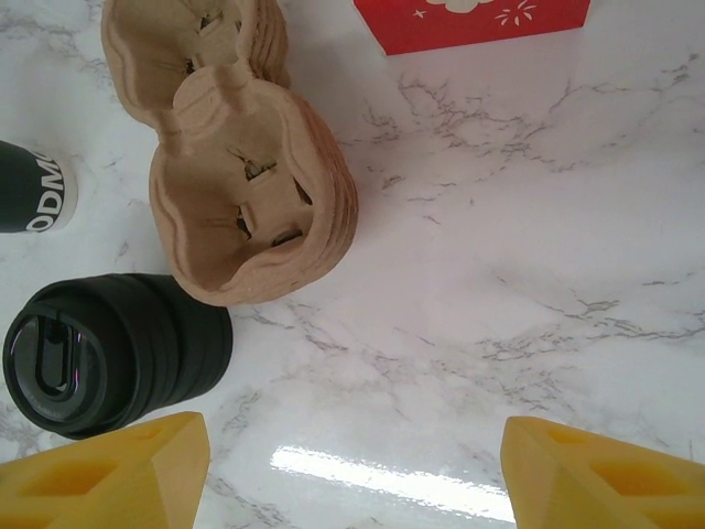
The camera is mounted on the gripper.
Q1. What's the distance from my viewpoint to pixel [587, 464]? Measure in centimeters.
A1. 6.8

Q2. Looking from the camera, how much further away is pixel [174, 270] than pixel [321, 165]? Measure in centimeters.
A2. 3.3

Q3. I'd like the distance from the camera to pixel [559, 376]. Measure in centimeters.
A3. 22.4

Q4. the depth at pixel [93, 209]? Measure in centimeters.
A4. 35.8

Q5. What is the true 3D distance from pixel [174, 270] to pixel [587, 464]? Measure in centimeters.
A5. 21.3

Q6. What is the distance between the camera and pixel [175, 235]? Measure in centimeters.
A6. 23.3

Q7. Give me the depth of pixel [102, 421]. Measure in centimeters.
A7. 23.0

